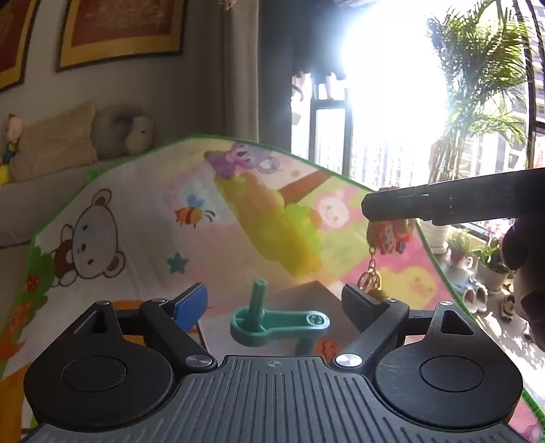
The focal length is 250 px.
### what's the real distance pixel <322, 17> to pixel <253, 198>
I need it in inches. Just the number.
65.3

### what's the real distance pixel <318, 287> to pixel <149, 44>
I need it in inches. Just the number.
52.9

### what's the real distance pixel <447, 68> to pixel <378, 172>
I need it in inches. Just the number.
50.0

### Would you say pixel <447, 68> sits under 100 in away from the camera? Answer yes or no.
yes

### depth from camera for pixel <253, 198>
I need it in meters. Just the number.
0.533

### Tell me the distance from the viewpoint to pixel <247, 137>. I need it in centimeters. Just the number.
82.5

